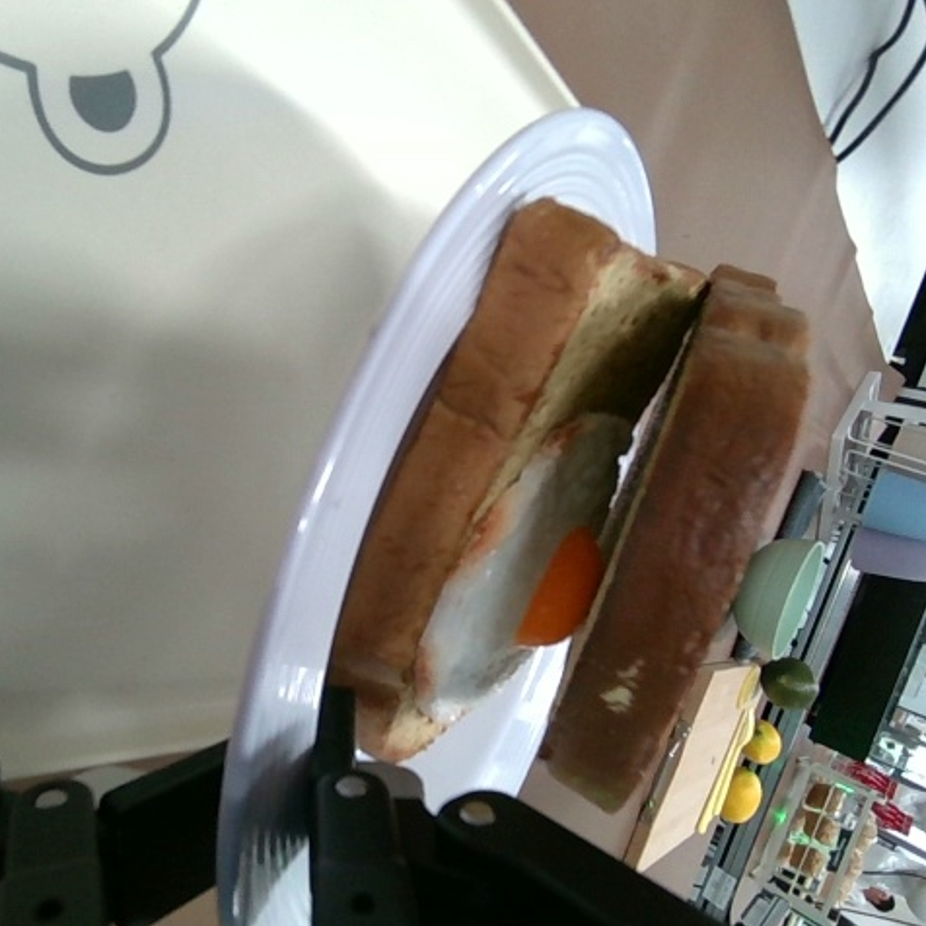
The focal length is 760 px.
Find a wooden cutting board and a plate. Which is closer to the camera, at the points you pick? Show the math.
Wooden cutting board: at (709, 722), depth ≈ 85.1 cm
Plate: at (574, 154), depth ≈ 15.9 cm
Comparison: 15.9 < 85.1
Answer: plate
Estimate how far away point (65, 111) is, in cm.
17.1
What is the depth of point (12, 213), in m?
0.17
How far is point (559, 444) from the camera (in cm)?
16.8
